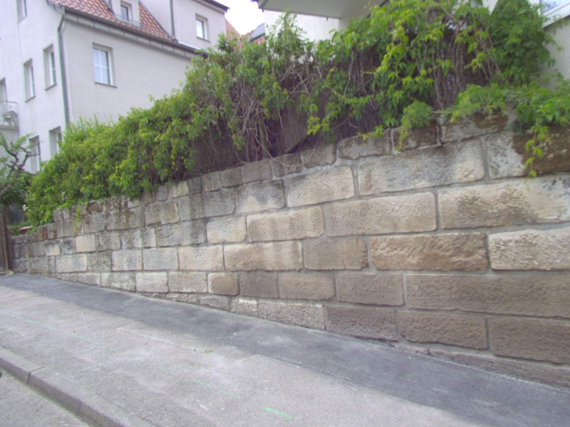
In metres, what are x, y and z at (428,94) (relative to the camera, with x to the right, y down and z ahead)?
(1.25, -1.01, 3.75)

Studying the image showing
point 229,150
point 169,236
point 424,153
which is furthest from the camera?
point 169,236

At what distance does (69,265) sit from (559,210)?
780 cm

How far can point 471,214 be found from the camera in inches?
128

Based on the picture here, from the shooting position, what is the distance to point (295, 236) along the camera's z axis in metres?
4.51

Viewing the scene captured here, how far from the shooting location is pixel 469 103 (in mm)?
3552

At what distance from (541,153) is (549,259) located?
0.70 meters

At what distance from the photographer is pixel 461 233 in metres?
3.31

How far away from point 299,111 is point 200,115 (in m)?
1.16

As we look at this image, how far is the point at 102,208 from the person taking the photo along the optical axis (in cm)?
728

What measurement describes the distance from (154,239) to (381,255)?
149 inches

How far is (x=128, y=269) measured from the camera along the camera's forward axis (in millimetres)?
6783

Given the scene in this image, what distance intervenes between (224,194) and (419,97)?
2.56m

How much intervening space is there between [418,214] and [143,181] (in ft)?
14.4

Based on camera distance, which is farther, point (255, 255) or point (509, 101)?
point (255, 255)

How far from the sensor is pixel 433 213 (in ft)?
11.3

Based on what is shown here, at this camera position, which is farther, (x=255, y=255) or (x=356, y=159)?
(x=255, y=255)

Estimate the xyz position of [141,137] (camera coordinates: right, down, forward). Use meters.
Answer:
(-2.03, -1.04, 6.18)

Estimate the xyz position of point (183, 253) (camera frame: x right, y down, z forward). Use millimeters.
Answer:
(-1369, 531, 5910)

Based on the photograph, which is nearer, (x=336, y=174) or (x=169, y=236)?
(x=336, y=174)

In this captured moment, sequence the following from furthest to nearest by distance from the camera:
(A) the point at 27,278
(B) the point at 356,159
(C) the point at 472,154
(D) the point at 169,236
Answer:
(A) the point at 27,278
(D) the point at 169,236
(B) the point at 356,159
(C) the point at 472,154

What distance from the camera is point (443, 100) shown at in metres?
3.57

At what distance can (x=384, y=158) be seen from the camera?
3.73m
